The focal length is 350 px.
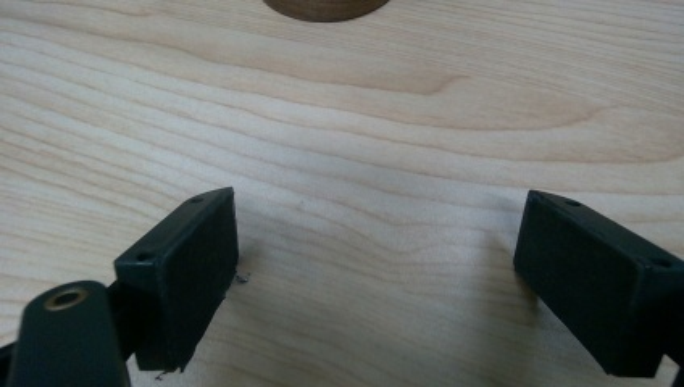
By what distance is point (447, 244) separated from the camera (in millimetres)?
103

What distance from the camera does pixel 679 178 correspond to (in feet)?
0.367

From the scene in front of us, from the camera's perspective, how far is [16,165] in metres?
0.116

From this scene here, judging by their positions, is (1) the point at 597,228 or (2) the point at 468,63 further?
(2) the point at 468,63

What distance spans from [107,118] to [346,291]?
0.105 m

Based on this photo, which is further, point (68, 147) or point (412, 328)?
point (68, 147)

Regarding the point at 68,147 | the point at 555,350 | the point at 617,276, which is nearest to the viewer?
the point at 617,276

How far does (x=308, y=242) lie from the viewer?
103 mm

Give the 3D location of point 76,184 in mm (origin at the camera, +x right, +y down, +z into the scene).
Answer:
(-86, -3, 113)

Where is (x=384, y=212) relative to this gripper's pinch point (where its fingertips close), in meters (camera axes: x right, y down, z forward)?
(0.004, -0.001, -0.005)

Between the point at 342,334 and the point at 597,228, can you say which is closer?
the point at 597,228

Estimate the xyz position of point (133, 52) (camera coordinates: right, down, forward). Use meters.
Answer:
(-0.084, -0.057, 0.141)

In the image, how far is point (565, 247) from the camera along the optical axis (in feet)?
0.239

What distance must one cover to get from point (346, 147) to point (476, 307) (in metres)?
0.063

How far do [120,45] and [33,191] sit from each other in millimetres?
68

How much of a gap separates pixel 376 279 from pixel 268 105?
0.239 feet

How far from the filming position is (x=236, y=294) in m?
0.097

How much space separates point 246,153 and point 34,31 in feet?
0.378

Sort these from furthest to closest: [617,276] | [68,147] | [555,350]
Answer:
[68,147]
[555,350]
[617,276]

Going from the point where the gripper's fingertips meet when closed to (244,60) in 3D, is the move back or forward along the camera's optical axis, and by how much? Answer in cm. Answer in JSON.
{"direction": "forward", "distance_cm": 2.5}

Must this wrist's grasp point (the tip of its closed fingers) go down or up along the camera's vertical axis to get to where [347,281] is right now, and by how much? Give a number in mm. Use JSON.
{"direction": "down", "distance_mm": 18}

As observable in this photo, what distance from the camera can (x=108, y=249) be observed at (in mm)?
103

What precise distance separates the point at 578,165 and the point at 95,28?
0.195 meters

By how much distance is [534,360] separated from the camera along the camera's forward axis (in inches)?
3.48

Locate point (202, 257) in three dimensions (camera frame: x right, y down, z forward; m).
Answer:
(-0.028, 0.013, 0.072)

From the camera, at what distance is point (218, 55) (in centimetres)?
13.9

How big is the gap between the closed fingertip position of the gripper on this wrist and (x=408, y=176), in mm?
18
